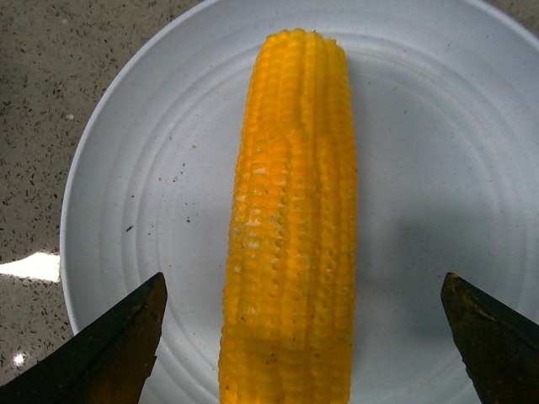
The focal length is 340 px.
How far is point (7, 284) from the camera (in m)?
0.17
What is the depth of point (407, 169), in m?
0.15
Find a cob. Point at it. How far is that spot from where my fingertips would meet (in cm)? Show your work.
Where the fingertips would meet: at (296, 281), depth ≈ 10.0 cm
Cob: at (289, 295), depth ≈ 10.9 cm
Ahead = object depth - fingertip depth = 10.9 - 10.0 = 0.9 cm
Right of the fingertips ≈ -0.2 cm
Down from the fingertips ≈ 0.6 cm
Distance = √(ahead² + right² + down²) = √(0.9² + (-0.2)² + 0.6²) = 1.1 cm
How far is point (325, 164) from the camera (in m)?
0.12
